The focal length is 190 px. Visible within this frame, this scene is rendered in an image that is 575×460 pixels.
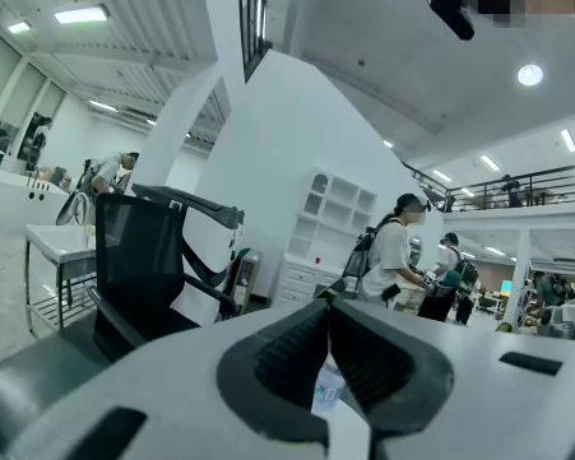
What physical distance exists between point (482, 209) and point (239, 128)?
5836 millimetres

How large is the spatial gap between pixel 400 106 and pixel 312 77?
4.210 meters

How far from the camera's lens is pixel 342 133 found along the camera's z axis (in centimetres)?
246.6

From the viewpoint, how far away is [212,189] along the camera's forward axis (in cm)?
235.8

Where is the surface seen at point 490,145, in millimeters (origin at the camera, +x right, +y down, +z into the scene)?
(6016, -2415, 3438)

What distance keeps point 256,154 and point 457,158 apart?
21.792 ft

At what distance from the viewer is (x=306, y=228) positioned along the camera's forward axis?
2317mm

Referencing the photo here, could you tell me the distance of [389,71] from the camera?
3.677m

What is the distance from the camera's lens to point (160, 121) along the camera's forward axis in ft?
4.632

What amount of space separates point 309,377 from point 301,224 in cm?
223.2

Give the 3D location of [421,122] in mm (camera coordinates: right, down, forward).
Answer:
(4351, -3532, 4750)

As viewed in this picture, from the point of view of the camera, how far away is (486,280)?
4.507m

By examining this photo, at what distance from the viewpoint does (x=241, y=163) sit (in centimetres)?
237.3

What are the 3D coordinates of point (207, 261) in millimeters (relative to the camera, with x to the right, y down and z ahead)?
(-471, 190, 1125)

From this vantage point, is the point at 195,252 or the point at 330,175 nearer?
the point at 195,252

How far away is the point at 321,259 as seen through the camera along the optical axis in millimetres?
2397

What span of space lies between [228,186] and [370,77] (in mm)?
5234

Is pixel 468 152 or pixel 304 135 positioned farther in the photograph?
pixel 468 152

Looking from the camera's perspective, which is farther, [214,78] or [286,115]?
[286,115]

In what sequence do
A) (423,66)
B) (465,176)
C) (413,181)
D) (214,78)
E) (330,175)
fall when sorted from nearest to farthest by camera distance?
1. (214,78)
2. (330,175)
3. (413,181)
4. (423,66)
5. (465,176)

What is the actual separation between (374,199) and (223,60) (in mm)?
2439

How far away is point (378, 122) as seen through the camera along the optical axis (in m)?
5.788

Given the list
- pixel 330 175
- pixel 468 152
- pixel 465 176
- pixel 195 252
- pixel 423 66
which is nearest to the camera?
pixel 195 252
